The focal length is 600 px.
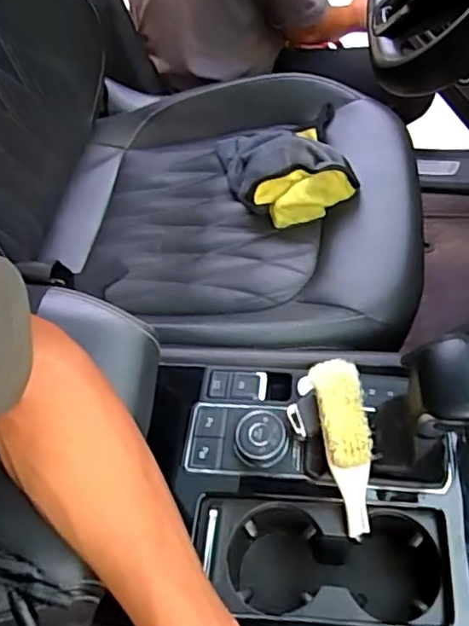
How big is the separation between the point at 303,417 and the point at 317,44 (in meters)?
0.914

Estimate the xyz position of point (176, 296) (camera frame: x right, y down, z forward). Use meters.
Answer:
(-0.072, -0.024, 0.779)

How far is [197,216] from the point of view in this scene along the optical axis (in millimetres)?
857

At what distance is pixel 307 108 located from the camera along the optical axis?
0.894 m

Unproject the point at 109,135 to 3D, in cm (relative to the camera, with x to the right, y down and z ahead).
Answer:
(-19.9, -28.8, 96.0)

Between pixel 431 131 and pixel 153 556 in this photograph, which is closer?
pixel 153 556

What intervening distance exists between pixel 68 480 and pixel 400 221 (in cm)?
52.4

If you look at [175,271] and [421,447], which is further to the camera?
[175,271]

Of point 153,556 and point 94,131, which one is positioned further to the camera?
point 94,131

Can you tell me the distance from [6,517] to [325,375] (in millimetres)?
269

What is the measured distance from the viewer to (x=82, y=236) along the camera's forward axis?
87.0cm

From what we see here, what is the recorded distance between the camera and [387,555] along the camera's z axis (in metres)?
0.589

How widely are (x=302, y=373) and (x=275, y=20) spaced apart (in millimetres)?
753

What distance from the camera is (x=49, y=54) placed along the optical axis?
2.714 ft

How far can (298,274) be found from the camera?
752mm

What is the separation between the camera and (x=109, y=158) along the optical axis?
94.4 centimetres

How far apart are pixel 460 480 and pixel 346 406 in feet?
0.414

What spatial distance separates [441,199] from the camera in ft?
3.903

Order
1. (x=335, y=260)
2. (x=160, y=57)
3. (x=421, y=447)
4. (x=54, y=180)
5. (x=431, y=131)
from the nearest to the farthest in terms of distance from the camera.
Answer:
1. (x=421, y=447)
2. (x=335, y=260)
3. (x=54, y=180)
4. (x=160, y=57)
5. (x=431, y=131)

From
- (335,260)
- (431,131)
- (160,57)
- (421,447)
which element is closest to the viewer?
(421,447)

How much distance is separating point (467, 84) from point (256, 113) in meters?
0.659

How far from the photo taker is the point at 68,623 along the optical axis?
0.508 m

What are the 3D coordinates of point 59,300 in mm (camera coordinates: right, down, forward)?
(-151, -14, 547)
